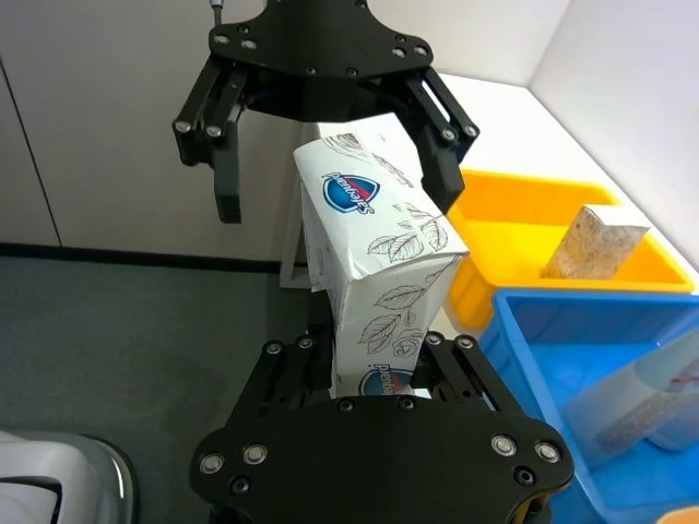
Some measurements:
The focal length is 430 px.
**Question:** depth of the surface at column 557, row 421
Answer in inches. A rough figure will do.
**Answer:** 12 in

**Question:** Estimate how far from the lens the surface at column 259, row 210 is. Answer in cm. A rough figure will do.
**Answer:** 112 cm

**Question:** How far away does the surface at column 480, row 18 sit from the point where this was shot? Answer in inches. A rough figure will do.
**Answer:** 34 in

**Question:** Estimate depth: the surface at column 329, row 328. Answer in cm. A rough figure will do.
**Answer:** 16 cm

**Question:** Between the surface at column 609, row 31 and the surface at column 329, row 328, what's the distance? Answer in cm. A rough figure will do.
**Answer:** 84 cm

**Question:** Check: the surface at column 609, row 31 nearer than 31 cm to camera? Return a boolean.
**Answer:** False

